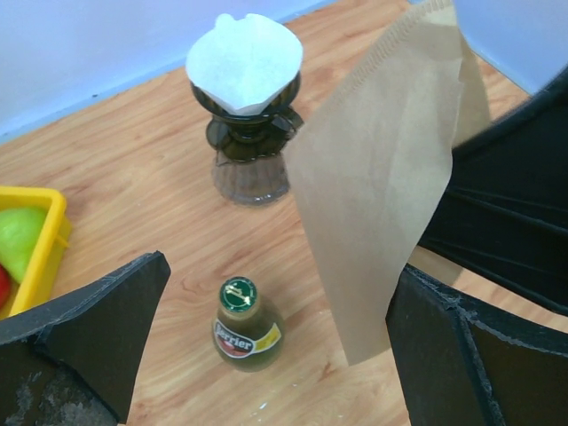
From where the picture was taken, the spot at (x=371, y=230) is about 6 inches away.
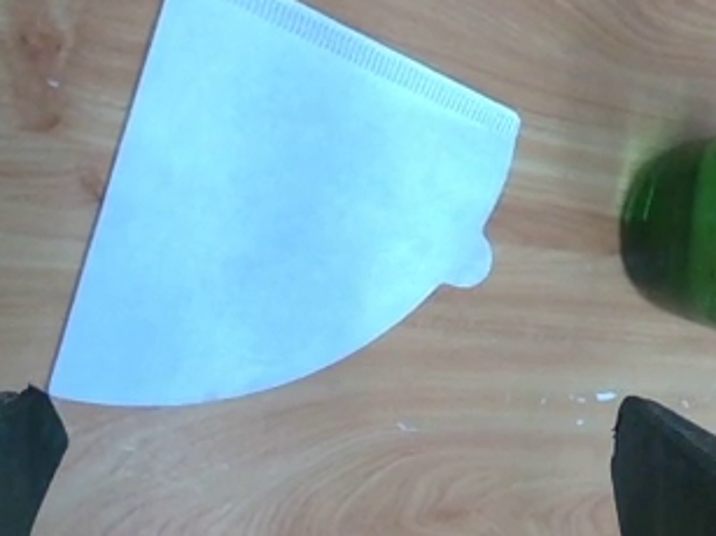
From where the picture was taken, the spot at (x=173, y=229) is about 10 inches away.
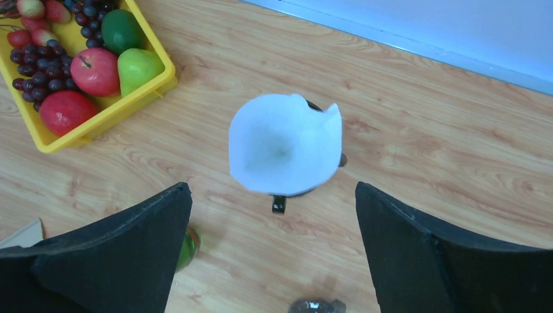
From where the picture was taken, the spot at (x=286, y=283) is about 17 inches away.
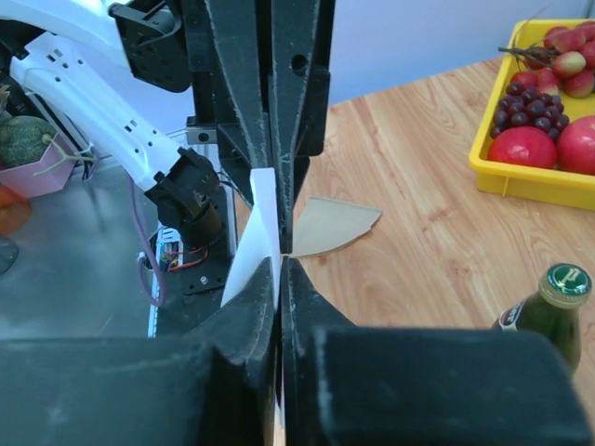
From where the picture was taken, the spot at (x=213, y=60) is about 7 inches away.
